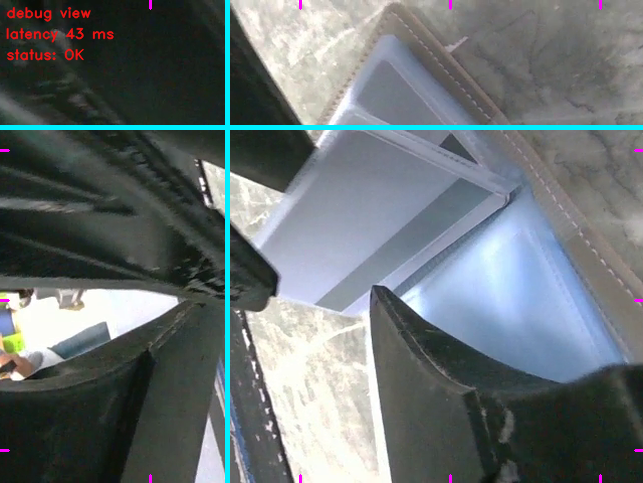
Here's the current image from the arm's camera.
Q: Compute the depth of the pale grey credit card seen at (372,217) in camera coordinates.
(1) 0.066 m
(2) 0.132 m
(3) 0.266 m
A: (2) 0.132 m
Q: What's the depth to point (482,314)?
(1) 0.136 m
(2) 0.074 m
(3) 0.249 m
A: (1) 0.136 m
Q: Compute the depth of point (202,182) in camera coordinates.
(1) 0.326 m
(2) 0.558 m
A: (1) 0.326 m
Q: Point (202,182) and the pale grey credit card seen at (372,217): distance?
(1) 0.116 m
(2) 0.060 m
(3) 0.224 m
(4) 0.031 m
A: (3) 0.224 m
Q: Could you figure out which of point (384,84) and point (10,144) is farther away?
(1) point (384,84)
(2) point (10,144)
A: (1) point (384,84)
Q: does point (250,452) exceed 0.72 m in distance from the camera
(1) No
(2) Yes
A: (1) No
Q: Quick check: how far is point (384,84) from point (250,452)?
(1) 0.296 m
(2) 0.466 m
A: (1) 0.296 m
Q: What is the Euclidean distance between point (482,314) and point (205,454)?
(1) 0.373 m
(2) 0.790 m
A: (1) 0.373 m
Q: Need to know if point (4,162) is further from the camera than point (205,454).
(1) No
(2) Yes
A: (1) No
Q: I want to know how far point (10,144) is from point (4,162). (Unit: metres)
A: 0.006 m
